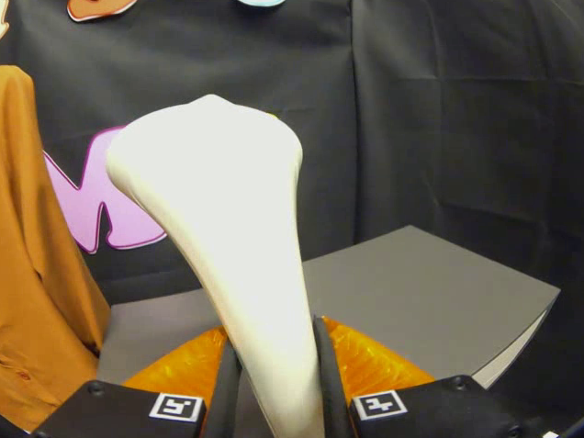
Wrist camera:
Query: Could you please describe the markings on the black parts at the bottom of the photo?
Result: They carry small square black-and-white markers, each with a blocky pattern that looks a bit like a digit.
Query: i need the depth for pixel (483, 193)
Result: 26.2 inches.
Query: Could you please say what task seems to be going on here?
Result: Picking up or moving a white object
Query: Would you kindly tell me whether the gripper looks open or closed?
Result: Closed around a white object
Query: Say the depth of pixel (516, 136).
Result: 21.3 inches.
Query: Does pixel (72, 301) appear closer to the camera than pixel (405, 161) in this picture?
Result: Yes.
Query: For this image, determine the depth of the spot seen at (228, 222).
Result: 4.6 inches.
